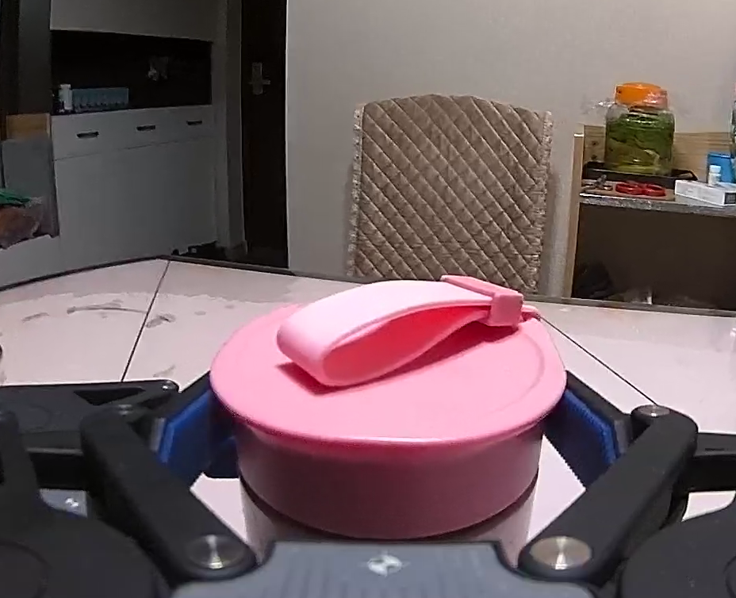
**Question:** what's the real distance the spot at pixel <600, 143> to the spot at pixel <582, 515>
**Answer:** Just about 1238 mm.

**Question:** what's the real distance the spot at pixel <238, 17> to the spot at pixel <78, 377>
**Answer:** Just about 3057 mm.

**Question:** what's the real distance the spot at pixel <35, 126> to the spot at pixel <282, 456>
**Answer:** Just about 2476 mm.

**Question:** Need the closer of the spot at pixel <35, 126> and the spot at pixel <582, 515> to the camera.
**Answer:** Looks like the spot at pixel <582, 515>.

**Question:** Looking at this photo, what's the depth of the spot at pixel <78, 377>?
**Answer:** Roughly 424 mm from the viewpoint.

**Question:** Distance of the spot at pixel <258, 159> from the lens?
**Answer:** The camera is 3212 mm from the spot at pixel <258, 159>.

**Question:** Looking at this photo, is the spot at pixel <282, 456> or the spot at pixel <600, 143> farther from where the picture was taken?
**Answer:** The spot at pixel <600, 143> is the farther one.

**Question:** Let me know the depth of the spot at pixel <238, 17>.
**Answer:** The depth is 2969 mm.

